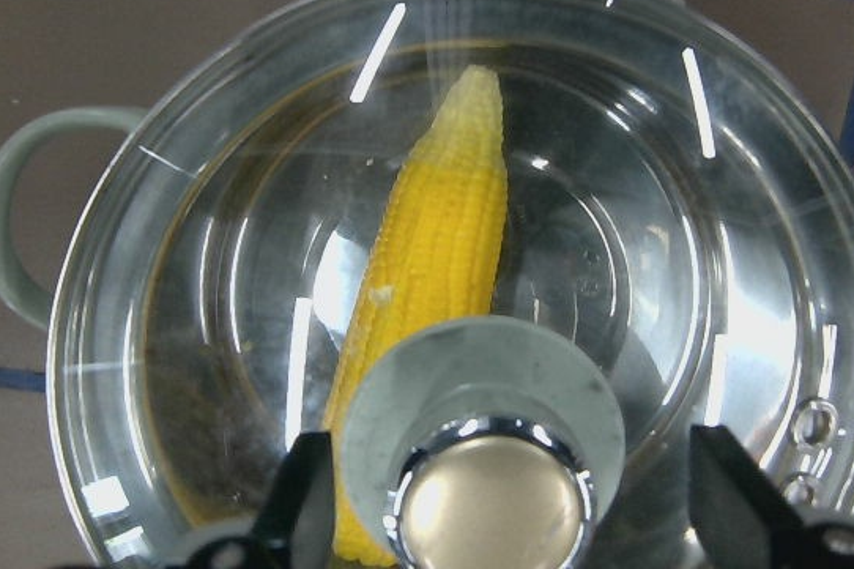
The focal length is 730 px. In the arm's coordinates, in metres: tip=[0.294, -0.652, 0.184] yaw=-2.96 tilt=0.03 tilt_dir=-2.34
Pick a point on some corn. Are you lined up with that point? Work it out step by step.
Corn: pixel (435, 257)
Going straight down, the gripper lands at: (507, 454)
Offset right in the picture ~ -0.015 m
Offset up in the picture ~ 0.027 m
Picture right, in the arm's axes = (cos(yaw), sin(yaw)) = (cos(-2.96), sin(-2.96)) = (-0.984, -0.181)
Picture up, in the arm's axes = (-sin(yaw), cos(yaw)) = (0.181, -0.984)
Move = offset right * picture right + offset up * picture up = -0.015 * (-0.984, -0.181) + 0.027 * (0.181, -0.984) = (0.020, -0.024) m
New position = tip + move = (0.294, -0.652) + (0.020, -0.024) = (0.314, -0.676) m
Length of the move = sqrt(0.020**2 + (-0.024)**2) = 0.031 m
Lined up (within 0.02 m)? 0.031 >= 0.02, so no
